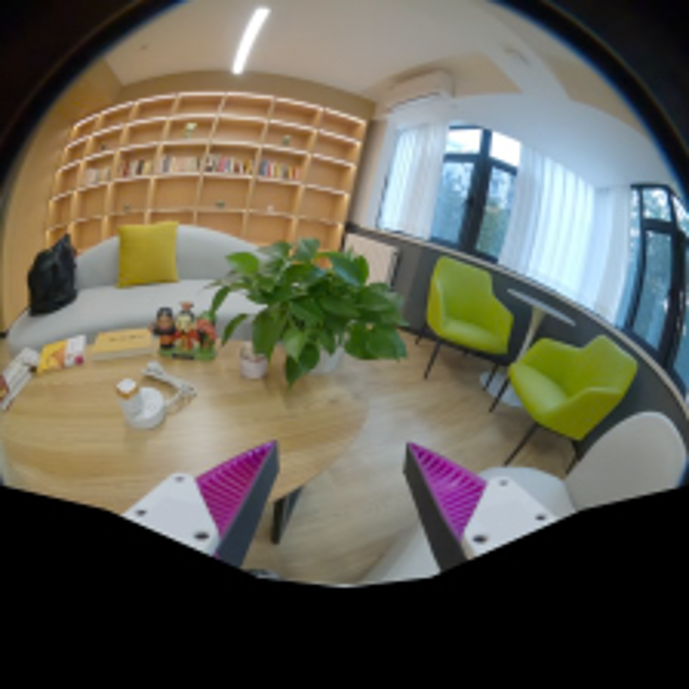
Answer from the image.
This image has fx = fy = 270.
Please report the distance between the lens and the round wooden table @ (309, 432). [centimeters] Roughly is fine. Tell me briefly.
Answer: Measured from the camera, the round wooden table @ (309, 432) is 51 centimeters away.
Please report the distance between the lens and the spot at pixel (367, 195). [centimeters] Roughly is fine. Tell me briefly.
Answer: Measured from the camera, the spot at pixel (367, 195) is 288 centimeters away.
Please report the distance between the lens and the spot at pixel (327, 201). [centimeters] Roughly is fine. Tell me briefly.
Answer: Measured from the camera, the spot at pixel (327, 201) is 300 centimeters away.
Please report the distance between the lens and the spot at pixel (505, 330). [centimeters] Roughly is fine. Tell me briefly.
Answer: Measured from the camera, the spot at pixel (505, 330) is 172 centimeters away.
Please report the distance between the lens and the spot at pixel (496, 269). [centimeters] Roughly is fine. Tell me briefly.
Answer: Measured from the camera, the spot at pixel (496, 269) is 210 centimeters away.
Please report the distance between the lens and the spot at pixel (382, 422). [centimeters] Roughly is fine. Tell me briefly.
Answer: Measured from the camera, the spot at pixel (382, 422) is 131 centimeters away.
